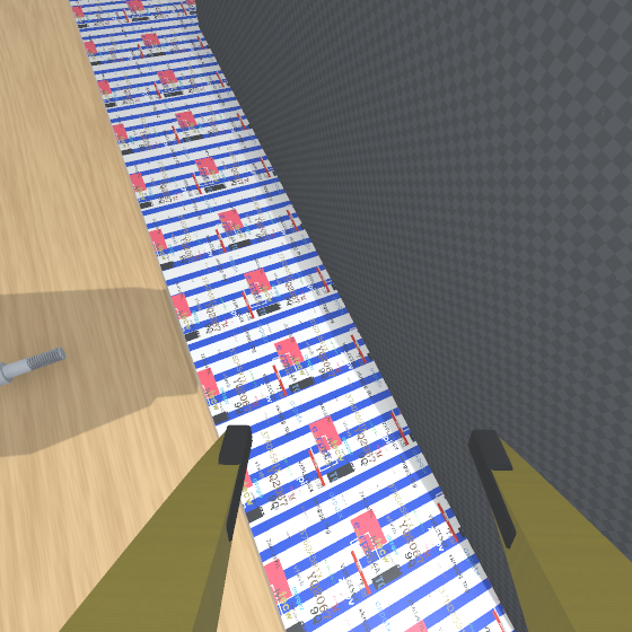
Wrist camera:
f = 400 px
- proximity winner point [318, 444] vs the bolt @ [29, 365]: the bolt @ [29, 365]
- point [37, 356] camera distance: 17.2cm
- point [446, 447] depth estimate: 75.5cm
- estimated depth of point [385, 46]: 53.5cm
- measured distance point [271, 511] to the bolt @ [29, 365]: 71.4cm
- range point [446, 447] to point [457, 53]: 63.0cm
- point [315, 471] to point [318, 444] straight line: 5.4cm
- estimated depth of point [271, 511]: 78.4cm
